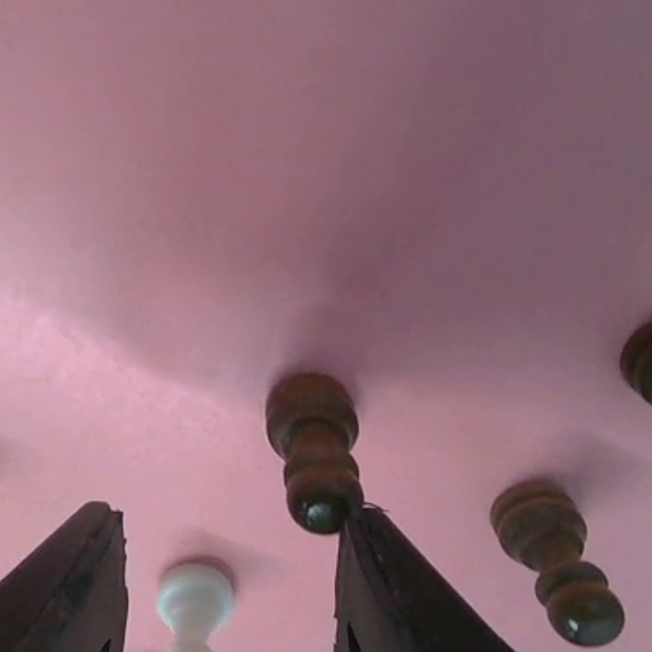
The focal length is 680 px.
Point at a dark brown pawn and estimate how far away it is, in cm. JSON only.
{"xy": [538, 526], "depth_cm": 11.9}
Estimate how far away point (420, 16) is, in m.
0.095
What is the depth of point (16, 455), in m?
0.126
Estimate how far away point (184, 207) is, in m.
0.107
